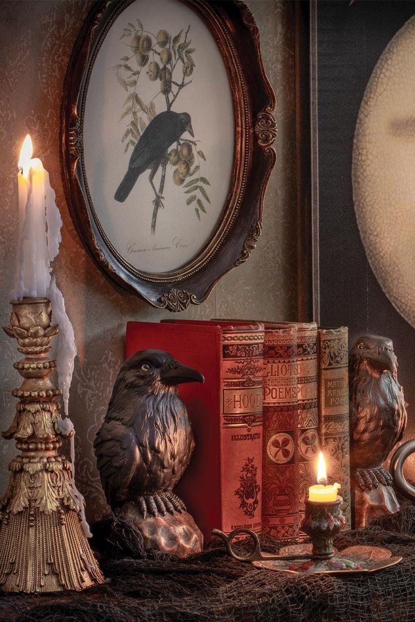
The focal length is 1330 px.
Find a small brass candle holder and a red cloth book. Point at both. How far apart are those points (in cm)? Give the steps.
Small brass candle holder: pixel (323, 525), depth ~ 113.8 cm
Red cloth book: pixel (217, 417), depth ~ 121.7 cm
Offset in the image plane ~ 12.4 cm
Depth offset = 121.7 - 113.8 = 7.9 cm
Straight-line distance = sqrt(offset in the image plane**2 + depth offset**2) = sqrt(12.4**2 + 7.9**2) = 14.7 cm
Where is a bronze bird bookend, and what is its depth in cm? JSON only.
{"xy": [150, 450], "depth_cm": 119.2}
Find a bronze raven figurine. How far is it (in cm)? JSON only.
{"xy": [373, 426], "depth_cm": 135.0}
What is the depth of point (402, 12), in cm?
153.3
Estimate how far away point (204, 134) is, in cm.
143.1
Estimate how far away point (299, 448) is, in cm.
128.6
